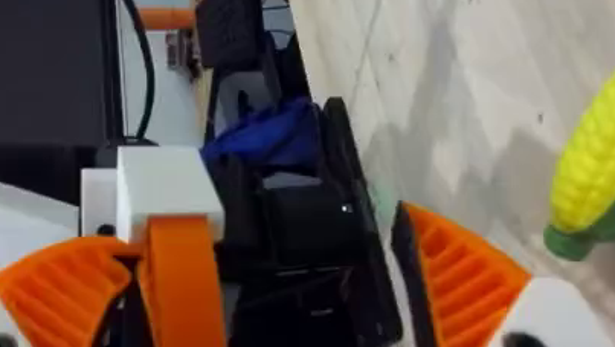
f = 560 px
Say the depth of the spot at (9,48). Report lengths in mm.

2467mm.

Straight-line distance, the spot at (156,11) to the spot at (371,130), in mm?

2104mm.

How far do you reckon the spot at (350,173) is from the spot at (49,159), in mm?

216mm.

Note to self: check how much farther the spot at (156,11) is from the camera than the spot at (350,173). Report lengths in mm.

1866mm.

